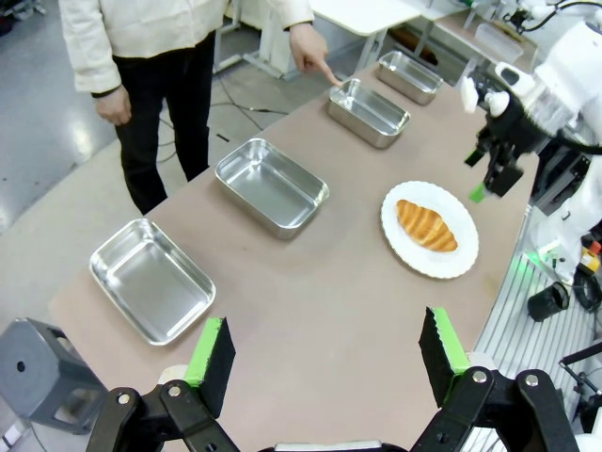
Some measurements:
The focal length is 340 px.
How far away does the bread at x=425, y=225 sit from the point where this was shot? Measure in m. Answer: 0.622 metres
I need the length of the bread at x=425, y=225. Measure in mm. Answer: 143 millimetres
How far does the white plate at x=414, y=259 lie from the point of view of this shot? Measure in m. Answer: 0.605 metres
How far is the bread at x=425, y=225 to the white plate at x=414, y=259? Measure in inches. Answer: 2.8 inches
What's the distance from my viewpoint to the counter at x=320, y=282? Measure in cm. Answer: 56.3 centimetres
